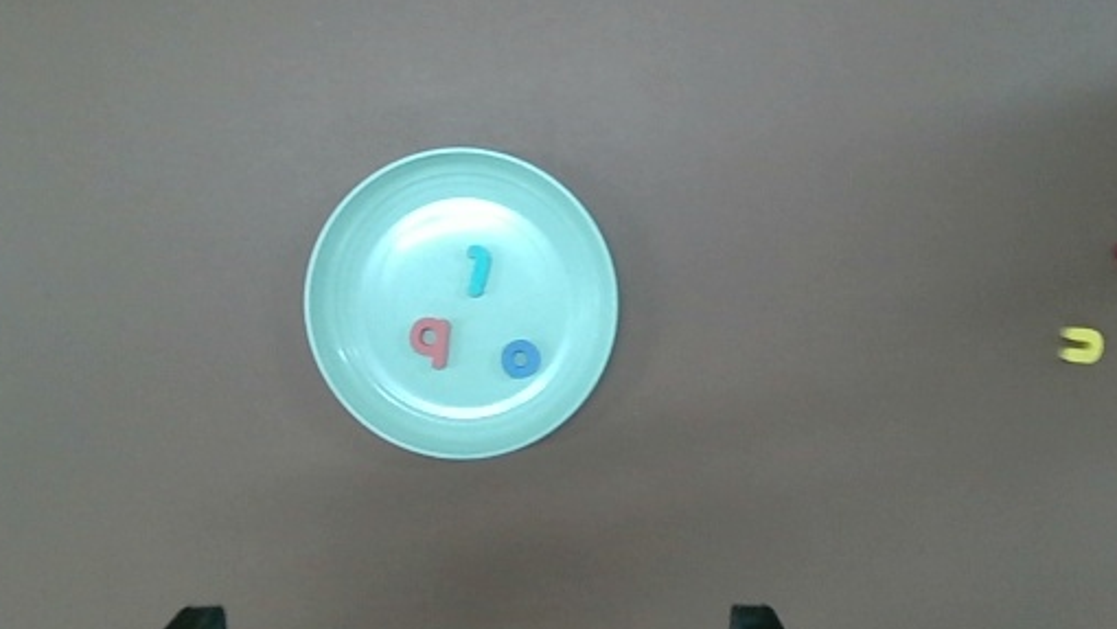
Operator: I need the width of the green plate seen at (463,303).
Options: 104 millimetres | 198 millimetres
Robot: 198 millimetres
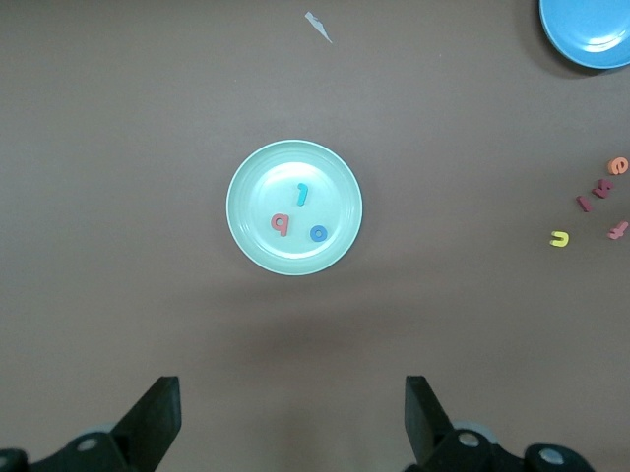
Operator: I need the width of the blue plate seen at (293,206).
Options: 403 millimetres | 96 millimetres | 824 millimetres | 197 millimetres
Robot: 197 millimetres
